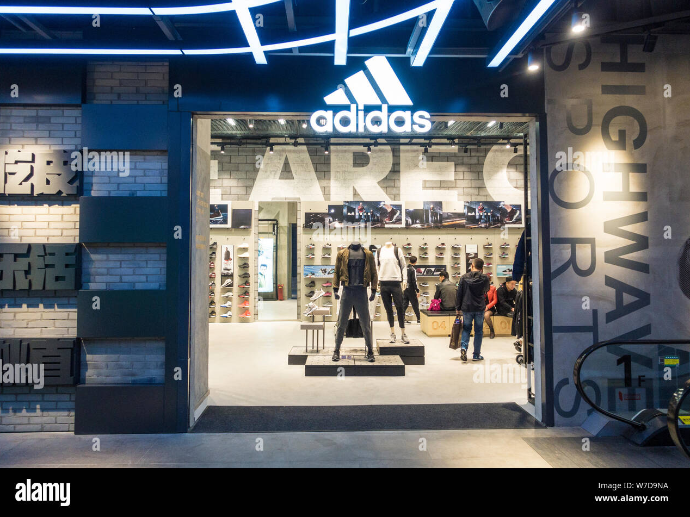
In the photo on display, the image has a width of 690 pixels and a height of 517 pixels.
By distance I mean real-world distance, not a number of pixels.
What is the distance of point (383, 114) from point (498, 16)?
1255 mm

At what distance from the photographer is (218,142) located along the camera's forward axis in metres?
10.5

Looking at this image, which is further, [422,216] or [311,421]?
[422,216]

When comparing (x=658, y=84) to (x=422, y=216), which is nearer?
(x=658, y=84)

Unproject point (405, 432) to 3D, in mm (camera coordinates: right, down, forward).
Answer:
(567, 1631, 3737)

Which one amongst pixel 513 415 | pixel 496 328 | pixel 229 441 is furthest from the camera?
pixel 496 328

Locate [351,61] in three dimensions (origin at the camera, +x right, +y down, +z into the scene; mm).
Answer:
(67, -1972, 3979)

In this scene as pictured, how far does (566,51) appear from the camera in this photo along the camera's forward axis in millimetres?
4023

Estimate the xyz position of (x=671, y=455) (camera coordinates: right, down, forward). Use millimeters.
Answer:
(2679, 1615, 3290)

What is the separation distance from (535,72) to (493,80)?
1.38 ft

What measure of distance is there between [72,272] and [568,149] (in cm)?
493

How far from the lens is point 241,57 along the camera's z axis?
3890 mm

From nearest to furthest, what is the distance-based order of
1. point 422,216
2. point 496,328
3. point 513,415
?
point 513,415
point 496,328
point 422,216

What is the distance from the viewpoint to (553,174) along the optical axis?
399 centimetres

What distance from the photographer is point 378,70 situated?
3.98 metres

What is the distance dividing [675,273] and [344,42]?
390cm

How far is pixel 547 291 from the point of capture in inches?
156

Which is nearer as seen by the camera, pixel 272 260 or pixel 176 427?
pixel 176 427

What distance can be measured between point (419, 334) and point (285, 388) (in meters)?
4.73

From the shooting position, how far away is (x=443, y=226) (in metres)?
10.8

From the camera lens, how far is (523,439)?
3.62 metres

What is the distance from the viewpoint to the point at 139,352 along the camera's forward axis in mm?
3788

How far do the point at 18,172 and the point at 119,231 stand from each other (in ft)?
3.68
